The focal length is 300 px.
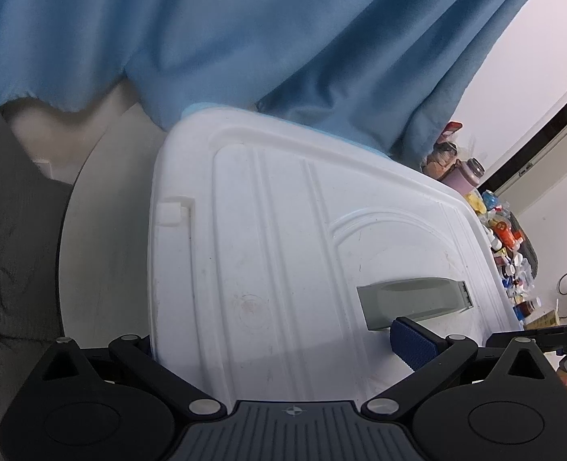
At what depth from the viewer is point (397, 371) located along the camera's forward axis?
13.3cm

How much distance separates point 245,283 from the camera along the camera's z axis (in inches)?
4.76

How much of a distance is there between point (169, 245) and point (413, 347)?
0.108 meters

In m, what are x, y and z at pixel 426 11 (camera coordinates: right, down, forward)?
(0.279, -0.449, 0.443)

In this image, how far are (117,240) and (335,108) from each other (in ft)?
1.686

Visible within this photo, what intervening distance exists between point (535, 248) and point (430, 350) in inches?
90.94

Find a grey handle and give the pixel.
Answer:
[412, 298]

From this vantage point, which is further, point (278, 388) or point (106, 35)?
point (106, 35)

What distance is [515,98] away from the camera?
79.3 cm

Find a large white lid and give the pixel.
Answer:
(278, 229)

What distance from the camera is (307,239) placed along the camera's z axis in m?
0.149

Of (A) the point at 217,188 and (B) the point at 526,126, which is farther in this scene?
(B) the point at 526,126

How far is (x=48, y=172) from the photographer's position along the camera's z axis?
75.0 centimetres

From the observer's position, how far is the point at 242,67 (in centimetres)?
49.6

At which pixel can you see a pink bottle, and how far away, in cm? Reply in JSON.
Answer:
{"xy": [466, 177], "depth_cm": 72.9}

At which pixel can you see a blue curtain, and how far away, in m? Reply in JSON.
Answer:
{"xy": [257, 40], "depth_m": 0.470}

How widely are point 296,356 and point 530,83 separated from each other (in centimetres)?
122.8

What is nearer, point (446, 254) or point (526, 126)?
point (446, 254)

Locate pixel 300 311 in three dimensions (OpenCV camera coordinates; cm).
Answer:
(0.7, 3.4, 12.6)

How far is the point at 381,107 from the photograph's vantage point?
714 mm

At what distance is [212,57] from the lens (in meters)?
0.484
